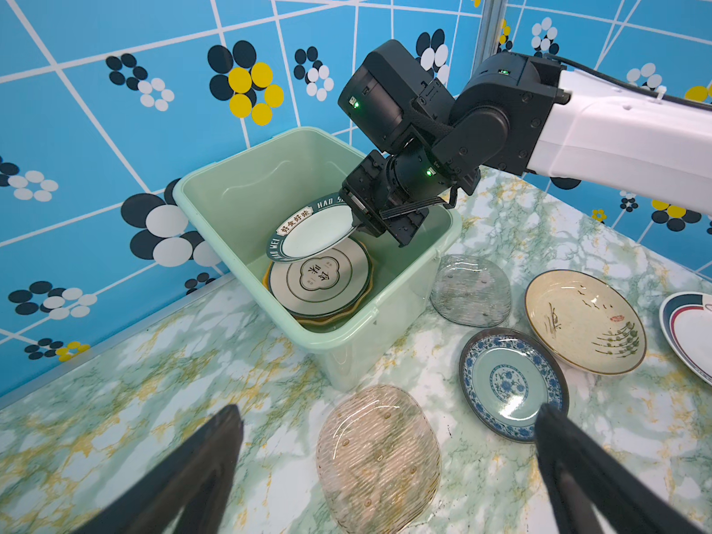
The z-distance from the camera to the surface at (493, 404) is 413 mm.
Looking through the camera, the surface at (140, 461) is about 423 mm away.
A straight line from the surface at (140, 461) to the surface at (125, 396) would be 95 mm long.
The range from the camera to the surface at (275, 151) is 524 mm.
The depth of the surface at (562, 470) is 78 mm.
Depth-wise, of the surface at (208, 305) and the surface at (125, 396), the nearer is the surface at (125, 396).
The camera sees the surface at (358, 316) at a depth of 300 mm.
